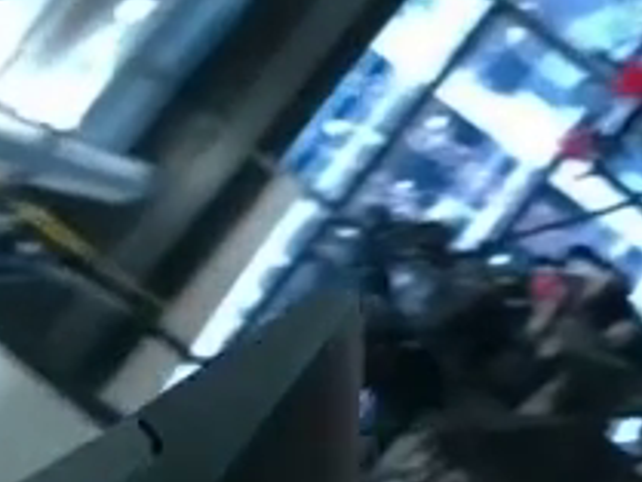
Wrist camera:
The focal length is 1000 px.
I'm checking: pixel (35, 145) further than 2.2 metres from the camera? Yes
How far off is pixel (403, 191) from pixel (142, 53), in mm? 1195 millimetres or so.
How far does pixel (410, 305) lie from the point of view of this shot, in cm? Roughly 61.6 centimetres from the viewpoint.
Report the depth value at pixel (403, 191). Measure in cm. Approximately 414.1 centimetres.
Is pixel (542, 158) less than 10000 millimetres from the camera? Yes
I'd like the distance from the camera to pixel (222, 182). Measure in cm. It's about 423.3 centimetres away.
